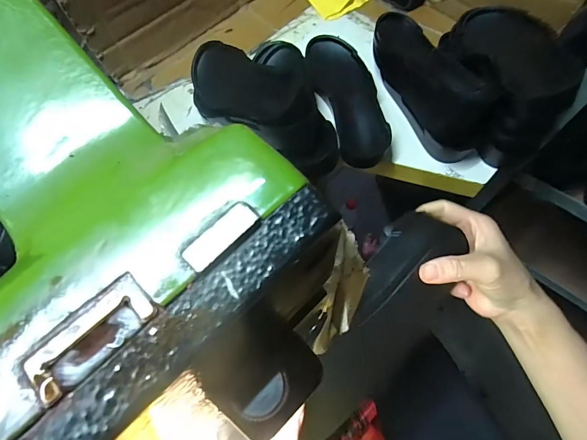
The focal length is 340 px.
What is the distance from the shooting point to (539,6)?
495 mm

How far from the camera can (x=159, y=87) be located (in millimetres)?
565

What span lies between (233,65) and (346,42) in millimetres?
225

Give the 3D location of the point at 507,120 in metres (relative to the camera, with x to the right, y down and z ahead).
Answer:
(0.259, -0.121, 0.416)

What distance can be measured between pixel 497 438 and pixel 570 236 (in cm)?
50.2

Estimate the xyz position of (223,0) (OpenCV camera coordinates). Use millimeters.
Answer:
(-127, -396, 617)

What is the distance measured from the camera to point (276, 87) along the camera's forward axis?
41.7 centimetres

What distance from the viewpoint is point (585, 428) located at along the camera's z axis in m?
0.306

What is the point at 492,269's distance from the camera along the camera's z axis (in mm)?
282

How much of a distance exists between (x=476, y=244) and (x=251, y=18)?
1.846 feet

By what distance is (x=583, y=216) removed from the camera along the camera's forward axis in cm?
61.2

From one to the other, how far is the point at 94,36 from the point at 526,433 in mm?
826

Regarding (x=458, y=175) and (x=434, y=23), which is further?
(x=434, y=23)

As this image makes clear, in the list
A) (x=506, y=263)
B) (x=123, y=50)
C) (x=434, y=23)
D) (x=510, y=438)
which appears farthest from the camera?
(x=434, y=23)

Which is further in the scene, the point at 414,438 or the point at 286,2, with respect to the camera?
the point at 286,2

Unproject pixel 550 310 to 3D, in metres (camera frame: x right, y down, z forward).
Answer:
(0.226, 0.079, 0.301)

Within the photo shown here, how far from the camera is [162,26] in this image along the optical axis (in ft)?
1.881

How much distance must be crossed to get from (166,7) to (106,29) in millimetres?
106

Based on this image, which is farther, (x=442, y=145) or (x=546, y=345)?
(x=442, y=145)

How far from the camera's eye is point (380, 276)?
29.3cm

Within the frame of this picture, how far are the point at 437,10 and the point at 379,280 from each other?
22.35 inches

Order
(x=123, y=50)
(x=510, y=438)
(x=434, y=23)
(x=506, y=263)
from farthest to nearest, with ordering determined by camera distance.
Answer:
(x=434, y=23), (x=123, y=50), (x=510, y=438), (x=506, y=263)

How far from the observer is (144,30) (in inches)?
22.04
